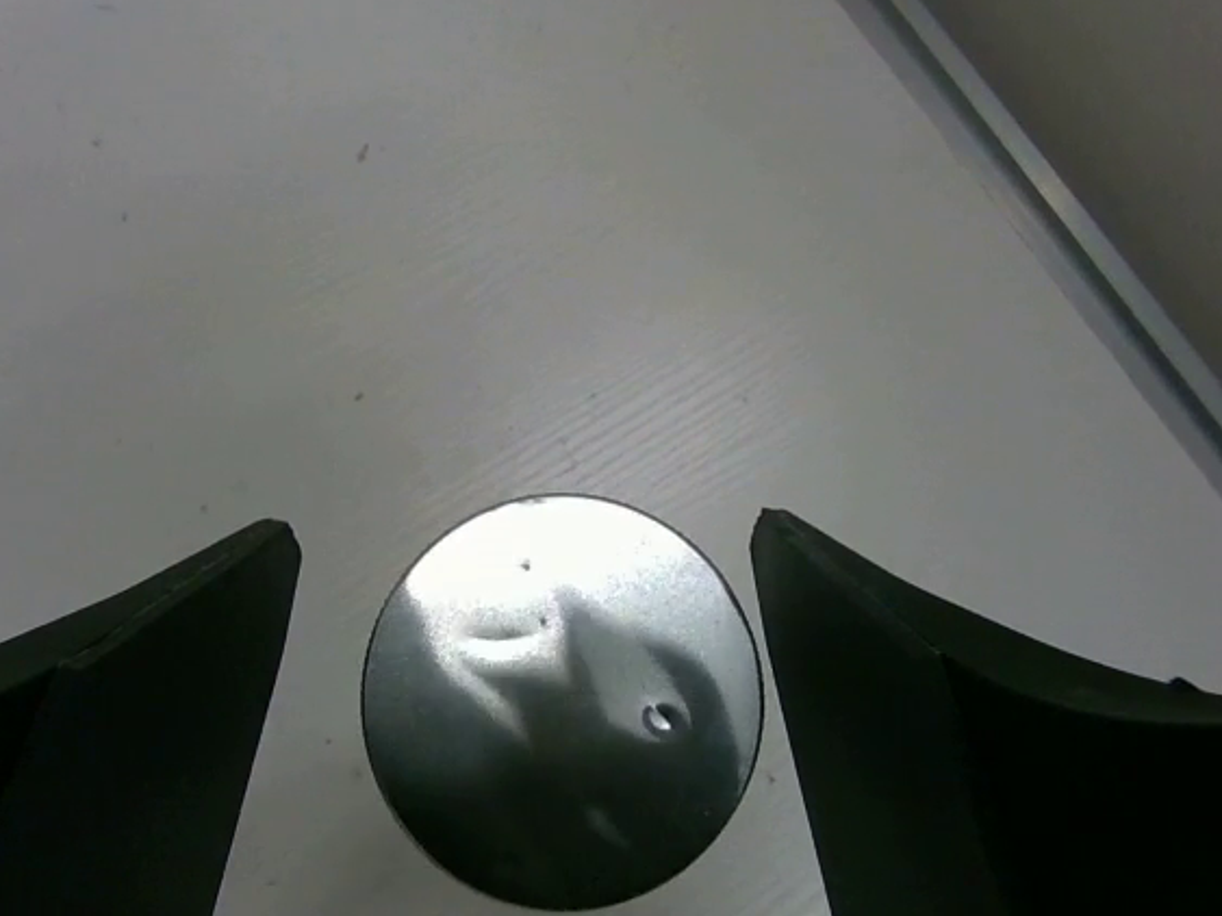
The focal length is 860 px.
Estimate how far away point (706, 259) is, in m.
0.303
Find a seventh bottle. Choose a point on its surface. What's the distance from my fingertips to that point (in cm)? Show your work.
Where the fingertips would meet: at (522, 535), depth ≈ 14.9 cm
Seventh bottle: at (561, 700), depth ≈ 12.2 cm
Ahead = object depth - fingertip depth = 12.2 - 14.9 = -2.7 cm
Right of the fingertips ≈ 0.6 cm
Down from the fingertips ≈ 2.0 cm
Total distance = sqrt(ahead^2 + right^2 + down^2) = sqrt((-2.7)^2 + 0.6^2 + 2.0^2) = 3.4 cm
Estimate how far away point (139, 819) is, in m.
0.094
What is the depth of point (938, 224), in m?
0.308
